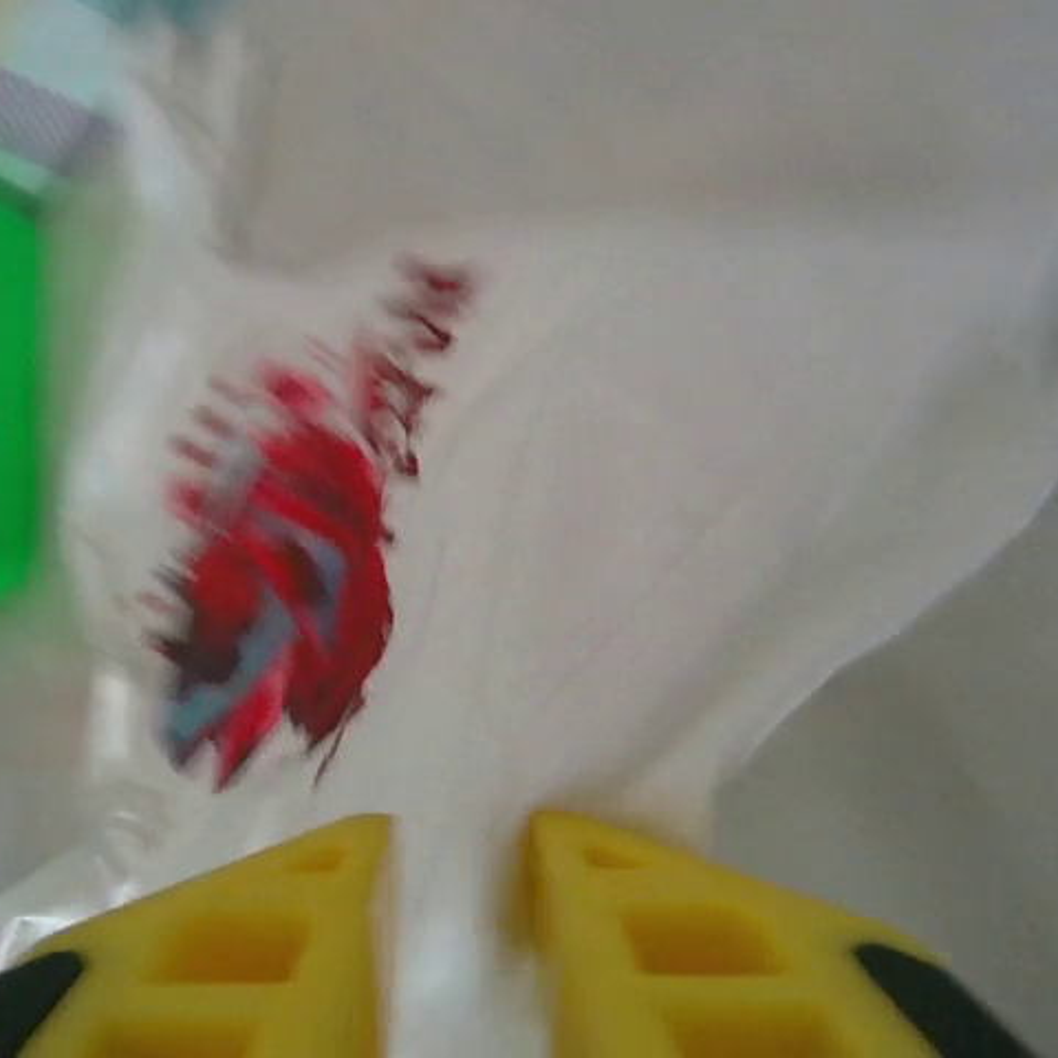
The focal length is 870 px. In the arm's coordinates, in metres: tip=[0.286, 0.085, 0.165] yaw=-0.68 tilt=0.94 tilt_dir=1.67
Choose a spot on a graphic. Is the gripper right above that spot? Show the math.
Graphic: at (278, 589)
Going straight down, the gripper lands at: (925, 749)
Offset right in the image ≈ -0.273 m
Offset up in the image ≈ 0.057 m
Image right, in the arm's axes = (cos(yaw), sin(yaw)) = (cos(-0.68), sin(-0.68)) = (0.778, -0.629)
Image up, in the arm's axes = (-sin(yaw), cos(yaw)) = (0.629, 0.778)
Move = offset right * image right + offset up * image up = -0.273 * (0.778, -0.629) + 0.057 * (0.629, 0.778) = (-0.177, 0.216) m
New position = tip + move = (0.286, 0.085) + (-0.177, 0.216) = (0.109, 0.301) m
Length of the move = sqrt((-0.177)^2 + 0.216^2) = 0.279 m
Lined up (within 0.02 m)? 0.279 >= 0.02, so no
